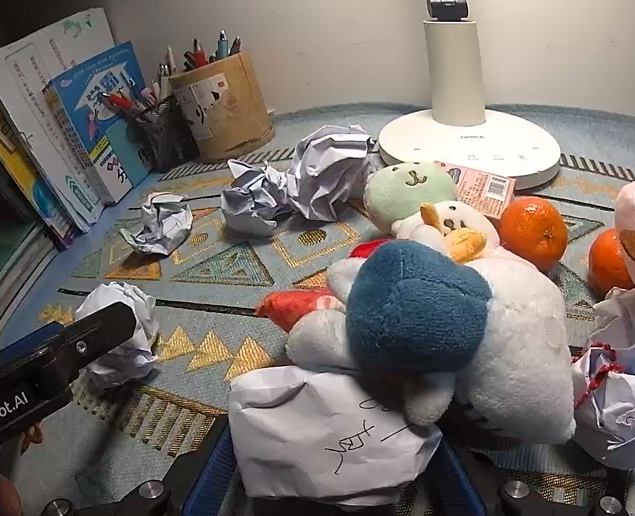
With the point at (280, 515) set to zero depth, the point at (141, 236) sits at 17.0 centimeters.
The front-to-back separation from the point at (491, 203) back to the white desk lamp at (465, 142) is 7.3 centimeters.
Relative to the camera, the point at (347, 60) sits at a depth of 35.2 centimeters.
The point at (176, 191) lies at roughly 36.8 centimeters from the camera.
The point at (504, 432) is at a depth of 7.8 centimeters.
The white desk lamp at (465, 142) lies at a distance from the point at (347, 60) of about 18.6 centimeters.
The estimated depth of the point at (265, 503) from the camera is 10.7 centimeters.
